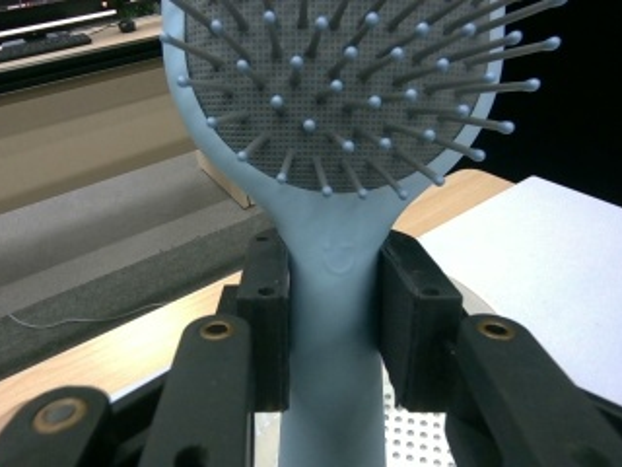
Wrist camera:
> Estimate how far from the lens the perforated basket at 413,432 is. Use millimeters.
Somewhere near 290 mm.
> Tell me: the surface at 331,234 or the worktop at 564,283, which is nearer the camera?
I'd say the surface at 331,234.
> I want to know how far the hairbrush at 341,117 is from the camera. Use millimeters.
The camera is 82 mm from the hairbrush at 341,117.
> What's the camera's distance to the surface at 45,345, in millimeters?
The depth is 1346 mm.
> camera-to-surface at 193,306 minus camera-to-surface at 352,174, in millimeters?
I'd say 365 mm.
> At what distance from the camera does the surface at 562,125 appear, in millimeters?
866 mm or so.
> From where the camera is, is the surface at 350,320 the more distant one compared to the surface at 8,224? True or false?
false
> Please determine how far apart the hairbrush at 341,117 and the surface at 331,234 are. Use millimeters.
I get 24 mm.
